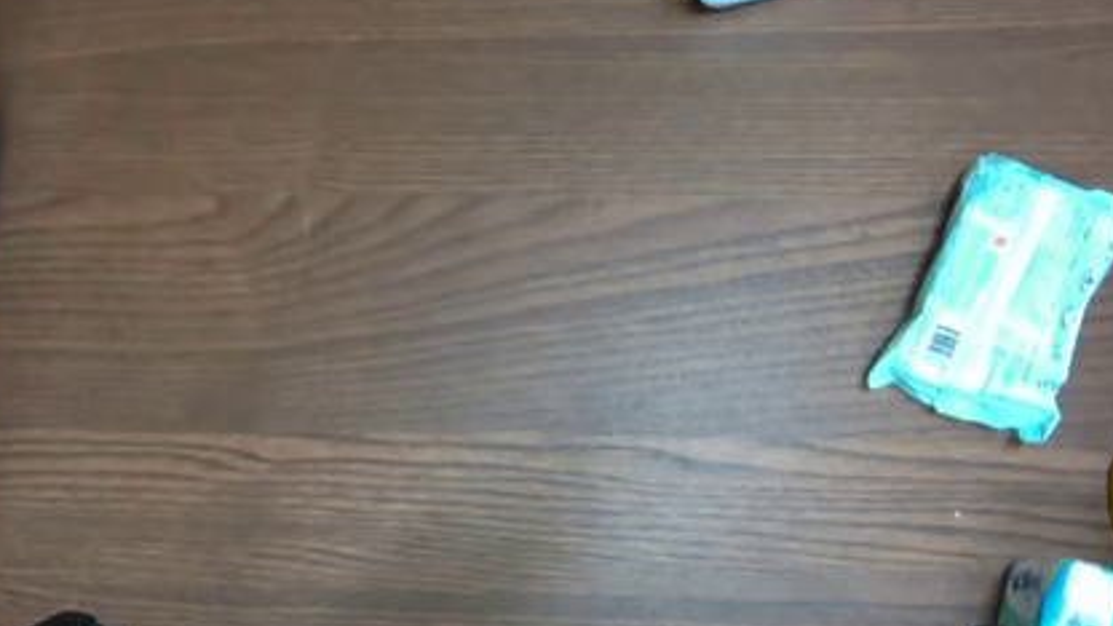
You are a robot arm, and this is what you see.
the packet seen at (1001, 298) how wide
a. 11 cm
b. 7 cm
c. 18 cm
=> b.
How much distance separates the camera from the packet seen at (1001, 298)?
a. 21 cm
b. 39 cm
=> b.
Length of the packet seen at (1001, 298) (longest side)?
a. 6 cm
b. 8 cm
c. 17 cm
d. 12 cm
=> d.
